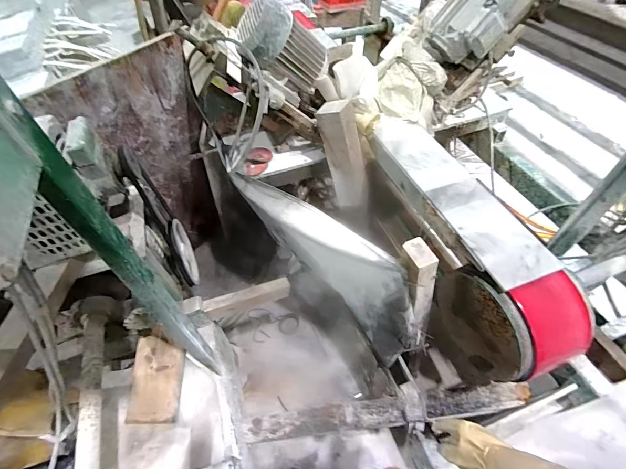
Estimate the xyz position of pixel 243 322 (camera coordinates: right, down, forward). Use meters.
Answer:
(-0.307, 0.390, 1.431)

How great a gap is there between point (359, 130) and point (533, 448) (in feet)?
4.103

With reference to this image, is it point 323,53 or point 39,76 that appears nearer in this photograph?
point 323,53

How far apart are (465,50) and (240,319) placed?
1.291 metres

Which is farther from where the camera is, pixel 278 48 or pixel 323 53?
pixel 323 53

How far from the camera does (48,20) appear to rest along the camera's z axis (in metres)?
1.369

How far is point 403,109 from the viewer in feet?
3.346

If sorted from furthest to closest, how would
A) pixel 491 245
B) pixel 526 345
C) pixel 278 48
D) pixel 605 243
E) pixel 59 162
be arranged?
pixel 605 243 > pixel 278 48 > pixel 491 245 > pixel 526 345 > pixel 59 162

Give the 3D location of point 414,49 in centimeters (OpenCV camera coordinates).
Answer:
(31.4, -57.2, 100.2)

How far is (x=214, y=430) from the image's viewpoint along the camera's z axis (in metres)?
0.820

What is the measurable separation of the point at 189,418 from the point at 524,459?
29.38 inches

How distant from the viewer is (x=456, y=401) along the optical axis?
87.1 cm

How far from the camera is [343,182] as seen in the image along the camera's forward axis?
1.017 meters

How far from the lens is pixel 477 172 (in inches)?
79.57

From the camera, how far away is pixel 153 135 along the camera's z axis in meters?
1.117

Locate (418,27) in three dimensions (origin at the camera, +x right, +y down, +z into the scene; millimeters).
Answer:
(389, -767, 1198)

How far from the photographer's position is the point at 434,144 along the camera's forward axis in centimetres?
93.0

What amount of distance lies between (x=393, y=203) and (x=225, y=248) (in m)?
0.963

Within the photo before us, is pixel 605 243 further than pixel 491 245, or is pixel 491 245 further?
pixel 605 243

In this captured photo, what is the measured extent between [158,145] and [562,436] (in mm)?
1751

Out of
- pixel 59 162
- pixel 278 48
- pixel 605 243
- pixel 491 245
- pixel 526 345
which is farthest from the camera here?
pixel 605 243

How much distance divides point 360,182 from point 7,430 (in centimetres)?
100.5

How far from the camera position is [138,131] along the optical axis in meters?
1.058
